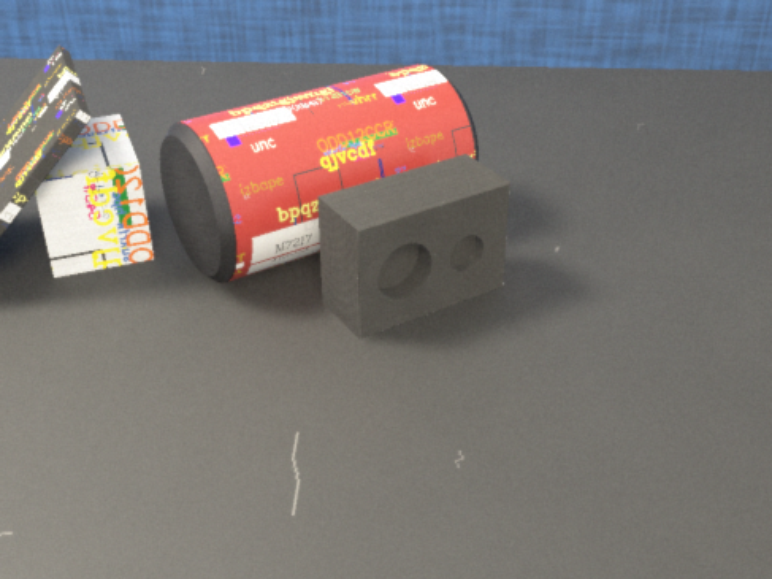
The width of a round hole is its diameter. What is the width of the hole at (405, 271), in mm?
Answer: 24 mm.
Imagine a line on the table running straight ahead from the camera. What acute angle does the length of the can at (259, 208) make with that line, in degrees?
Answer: 58°.
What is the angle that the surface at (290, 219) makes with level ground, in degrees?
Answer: 88°.
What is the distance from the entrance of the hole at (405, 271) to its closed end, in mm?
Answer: 10 mm.
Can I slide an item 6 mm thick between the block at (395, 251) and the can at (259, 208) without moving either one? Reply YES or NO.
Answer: YES.
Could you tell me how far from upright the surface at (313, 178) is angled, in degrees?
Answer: 26°.
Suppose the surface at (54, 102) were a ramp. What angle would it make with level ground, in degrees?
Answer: 46°.
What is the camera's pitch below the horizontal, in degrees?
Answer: 34°.
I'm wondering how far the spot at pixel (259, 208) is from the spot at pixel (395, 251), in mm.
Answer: 54 mm.
